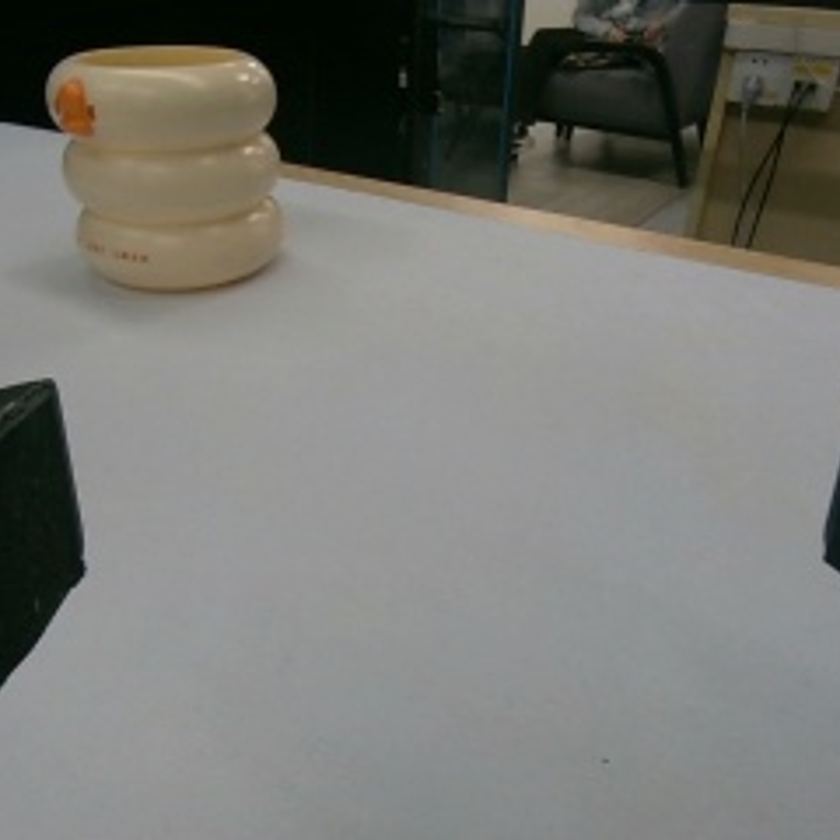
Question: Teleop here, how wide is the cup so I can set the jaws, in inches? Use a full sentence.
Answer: The cup measures 3.8in across.

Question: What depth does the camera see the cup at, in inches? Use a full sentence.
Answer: From the lens, the cup is about 12.6in away.

